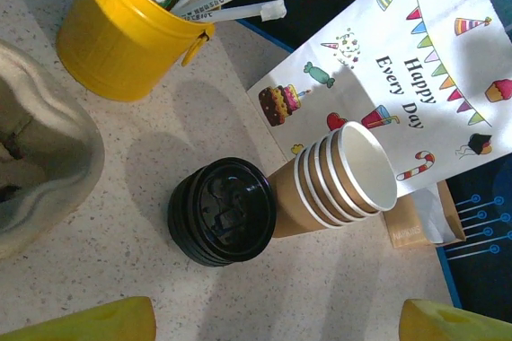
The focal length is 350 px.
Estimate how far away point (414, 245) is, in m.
0.585
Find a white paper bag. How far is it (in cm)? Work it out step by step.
Position in the image: (418, 63)
Opposite edges: (287, 155), (506, 36)
Size in the image = sqrt((506 - 287)**2 + (155 - 36)**2) = 249 px
True size ~ 26.4 cm
Depth = focal length * true size / size in the image = 350 * 26.4 / 249 = 37.1 cm
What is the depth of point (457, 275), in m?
0.746
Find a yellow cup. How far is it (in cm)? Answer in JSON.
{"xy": [119, 43], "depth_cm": 26.8}
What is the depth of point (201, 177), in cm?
28.3
